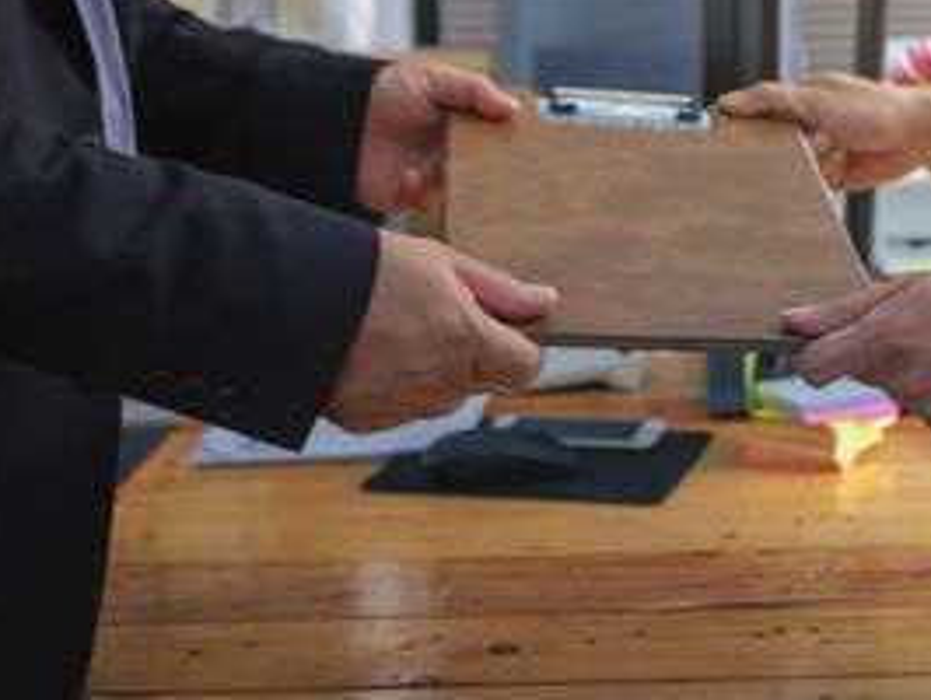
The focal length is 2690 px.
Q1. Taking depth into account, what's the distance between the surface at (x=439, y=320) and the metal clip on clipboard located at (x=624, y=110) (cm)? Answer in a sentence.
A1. distance from the surface at (x=439, y=320) to the metal clip on clipboard located at (x=624, y=110) is roughly 30.7 cm

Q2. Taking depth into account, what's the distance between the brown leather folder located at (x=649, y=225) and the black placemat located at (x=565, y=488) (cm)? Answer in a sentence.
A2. distance from the brown leather folder located at (x=649, y=225) to the black placemat located at (x=565, y=488) is roughly 31.6 cm

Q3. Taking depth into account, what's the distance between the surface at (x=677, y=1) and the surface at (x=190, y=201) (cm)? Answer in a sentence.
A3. distance from the surface at (x=677, y=1) to the surface at (x=190, y=201) is roughly 76.9 cm

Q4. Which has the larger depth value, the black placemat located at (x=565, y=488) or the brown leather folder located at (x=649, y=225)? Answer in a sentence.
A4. Of the two, the black placemat located at (x=565, y=488) and the brown leather folder located at (x=649, y=225), the farther is the black placemat.

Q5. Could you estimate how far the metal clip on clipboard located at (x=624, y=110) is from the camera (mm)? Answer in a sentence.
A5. Measured from the camera, the metal clip on clipboard located at (x=624, y=110) is 1547 mm away.

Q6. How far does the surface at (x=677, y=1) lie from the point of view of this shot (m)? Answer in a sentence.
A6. From the lens, the surface at (x=677, y=1) is about 1.973 m away.

